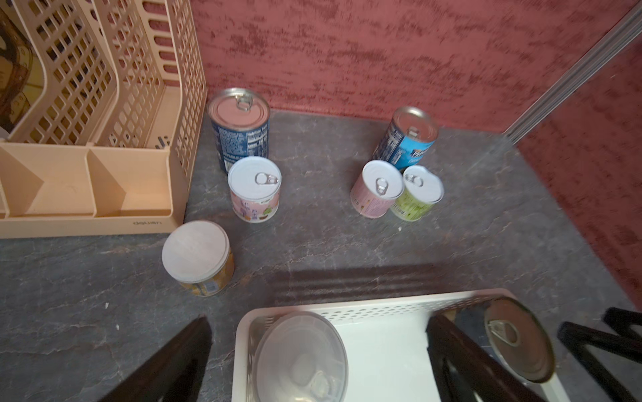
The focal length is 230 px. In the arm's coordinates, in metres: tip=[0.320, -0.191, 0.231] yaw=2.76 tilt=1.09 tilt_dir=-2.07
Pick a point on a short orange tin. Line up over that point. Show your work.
Short orange tin: at (198, 257)
Going straight down, the gripper lands at: (294, 343)
Gap right in the image ≈ -0.099 m
Gap up in the image ≈ 0.079 m
Image right, in the arm's axes = (cos(yaw), sin(yaw)) = (cos(2.76), sin(2.76)) = (-0.928, 0.372)
Image up, in the arm's axes = (-sin(yaw), cos(yaw)) = (-0.372, -0.928)
Move = gap right × image right + gap up × image up = -0.099 × (-0.928, 0.372) + 0.079 × (-0.372, -0.928) = (0.062, -0.110) m
Goal = tip + move = (0.320, -0.191) + (0.062, -0.110) = (0.382, -0.301) m
Length of the move = √(0.062² + (-0.110)²) = 0.126 m
Lined up before moving (within 0.02 m)? 0.126 ≥ 0.02, so no
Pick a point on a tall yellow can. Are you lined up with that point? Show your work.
Tall yellow can: at (299, 354)
Going straight down, the gripper lands at: (294, 343)
Gap right in the image ≈ 0.004 m
Gap up in the image ≈ -0.006 m
Image right, in the arm's axes = (cos(yaw), sin(yaw)) = (cos(2.76), sin(2.76)) = (-0.928, 0.372)
Image up, in the arm's axes = (-sin(yaw), cos(yaw)) = (-0.372, -0.928)
Move = gap right × image right + gap up × image up = 0.004 × (-0.928, 0.372) + (-0.006) × (-0.372, -0.928) = (-0.001, 0.007) m
Goal = tip + move = (0.320, -0.191) + (-0.001, 0.007) = (0.319, -0.184) m
Length of the move = √((-0.001)² + 0.007²) = 0.007 m
Lined up (within 0.02 m)? 0.007 < 0.02, so yes
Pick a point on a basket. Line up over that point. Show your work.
Basket: at (382, 302)
Going straight down, the gripper lands at: (294, 343)
Gap right in the image ≈ 0.108 m
Gap up in the image ≈ 0.043 m
Image right, in the arm's axes = (cos(yaw), sin(yaw)) = (cos(2.76), sin(2.76)) = (-0.928, 0.372)
Image up, in the arm's axes = (-sin(yaw), cos(yaw)) = (-0.372, -0.928)
Move = gap right × image right + gap up × image up = 0.108 × (-0.928, 0.372) + 0.043 × (-0.372, -0.928) = (-0.116, 0.000) m
Goal = tip + move = (0.320, -0.191) + (-0.116, 0.000) = (0.204, -0.191) m
Length of the move = √((-0.116)² + 0.000²) = 0.116 m
Lined up before moving (within 0.02 m)? 0.116 ≥ 0.02, so no
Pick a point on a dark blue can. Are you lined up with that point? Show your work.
Dark blue can: at (240, 132)
Going straight down, the gripper lands at: (294, 343)
Gap right in the image ≈ -0.081 m
Gap up in the image ≈ 0.232 m
Image right, in the arm's axes = (cos(yaw), sin(yaw)) = (cos(2.76), sin(2.76)) = (-0.928, 0.372)
Image up, in the arm's axes = (-sin(yaw), cos(yaw)) = (-0.372, -0.928)
Move = gap right × image right + gap up × image up = -0.081 × (-0.928, 0.372) + 0.232 × (-0.372, -0.928) = (-0.011, -0.245) m
Goal = tip + move = (0.320, -0.191) + (-0.011, -0.245) = (0.309, -0.436) m
Length of the move = √((-0.011)² + (-0.245)²) = 0.245 m
Lined up (within 0.02 m)? 0.245 ≥ 0.02, so no
